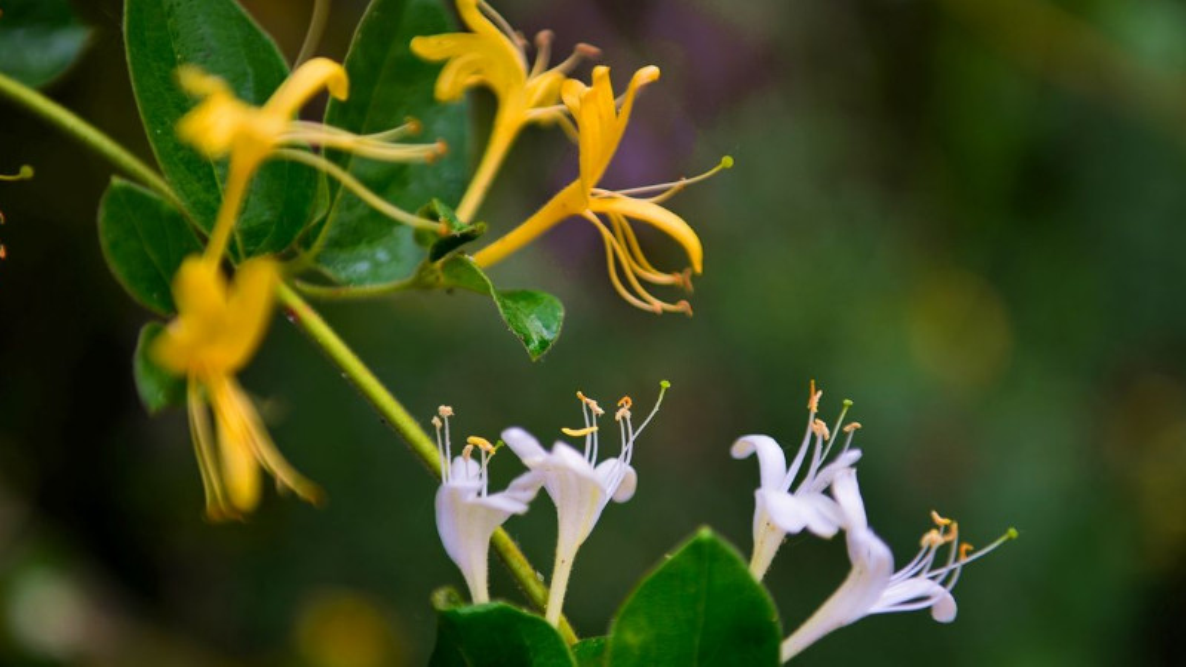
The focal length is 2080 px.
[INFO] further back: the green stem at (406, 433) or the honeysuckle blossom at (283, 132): green stem
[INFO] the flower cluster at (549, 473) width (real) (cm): 3.3
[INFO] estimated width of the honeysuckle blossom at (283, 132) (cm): 2.4
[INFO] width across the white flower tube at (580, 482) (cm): 2.0
